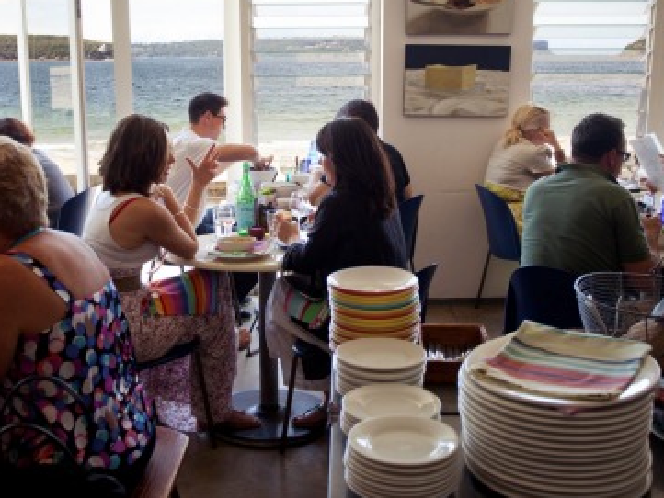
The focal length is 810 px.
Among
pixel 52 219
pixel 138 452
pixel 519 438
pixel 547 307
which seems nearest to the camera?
pixel 519 438

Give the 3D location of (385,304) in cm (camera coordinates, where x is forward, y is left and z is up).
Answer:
(208, -14, -14)

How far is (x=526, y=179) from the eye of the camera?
5.12 m

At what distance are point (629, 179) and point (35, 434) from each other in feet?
14.7

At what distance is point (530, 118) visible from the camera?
202 inches

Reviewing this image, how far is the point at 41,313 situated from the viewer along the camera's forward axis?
1.78 meters

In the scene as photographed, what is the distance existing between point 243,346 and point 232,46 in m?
2.22

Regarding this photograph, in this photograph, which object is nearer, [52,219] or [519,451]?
[519,451]

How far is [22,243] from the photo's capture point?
6.12 ft

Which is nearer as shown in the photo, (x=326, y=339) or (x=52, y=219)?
(x=326, y=339)

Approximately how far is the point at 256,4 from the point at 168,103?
0.90m

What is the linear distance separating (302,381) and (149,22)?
2.82 metres

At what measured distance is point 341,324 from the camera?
6.93 ft

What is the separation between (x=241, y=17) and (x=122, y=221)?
9.15 ft

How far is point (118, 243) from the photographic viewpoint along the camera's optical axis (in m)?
3.06

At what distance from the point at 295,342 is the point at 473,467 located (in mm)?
1968

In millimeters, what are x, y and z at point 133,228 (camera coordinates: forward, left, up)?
(3031, 743, 76)

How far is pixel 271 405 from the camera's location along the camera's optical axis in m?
3.74

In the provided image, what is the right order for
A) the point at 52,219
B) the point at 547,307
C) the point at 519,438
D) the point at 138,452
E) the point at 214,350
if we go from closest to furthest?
the point at 519,438 < the point at 138,452 < the point at 547,307 < the point at 214,350 < the point at 52,219

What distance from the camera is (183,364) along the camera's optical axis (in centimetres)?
351

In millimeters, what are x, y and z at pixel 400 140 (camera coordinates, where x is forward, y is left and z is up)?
(5381, -450, 719)

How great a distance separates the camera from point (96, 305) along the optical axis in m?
1.90

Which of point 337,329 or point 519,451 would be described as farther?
point 337,329
